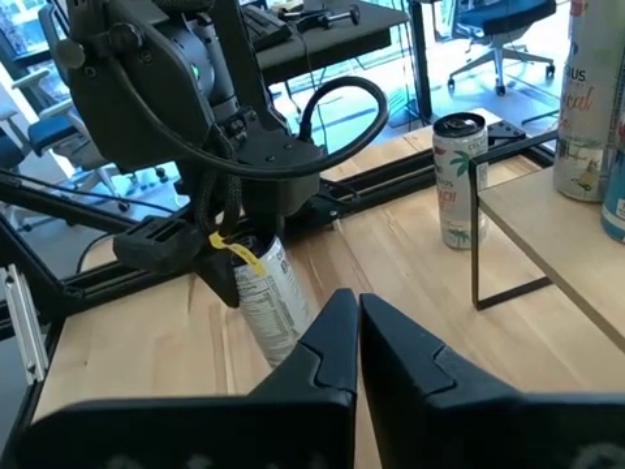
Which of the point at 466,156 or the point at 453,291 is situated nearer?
the point at 466,156

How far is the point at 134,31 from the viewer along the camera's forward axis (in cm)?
19.0

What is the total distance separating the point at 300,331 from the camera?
378 mm

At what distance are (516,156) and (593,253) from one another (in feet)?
1.330

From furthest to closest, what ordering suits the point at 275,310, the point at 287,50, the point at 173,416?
the point at 287,50 > the point at 275,310 > the point at 173,416

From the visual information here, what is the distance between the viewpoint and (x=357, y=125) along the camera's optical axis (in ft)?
9.104

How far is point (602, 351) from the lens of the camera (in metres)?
0.373

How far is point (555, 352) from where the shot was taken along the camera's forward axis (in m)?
0.384

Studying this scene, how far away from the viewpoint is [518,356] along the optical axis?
39.1 centimetres

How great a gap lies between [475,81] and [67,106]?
2619mm

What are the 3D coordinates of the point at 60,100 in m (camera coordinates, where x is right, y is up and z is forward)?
(-1.637, 0.868, 2.775)

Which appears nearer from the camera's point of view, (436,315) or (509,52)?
(436,315)

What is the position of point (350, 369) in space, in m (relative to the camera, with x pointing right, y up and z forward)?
(0.006, -0.021, 0.065)

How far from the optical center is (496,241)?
51.2cm

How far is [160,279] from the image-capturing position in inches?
24.43

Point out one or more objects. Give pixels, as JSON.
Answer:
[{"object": "palm-print can", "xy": [461, 180]}]

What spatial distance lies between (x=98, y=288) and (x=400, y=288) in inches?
17.26

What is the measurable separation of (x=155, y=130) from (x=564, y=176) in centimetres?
29.2
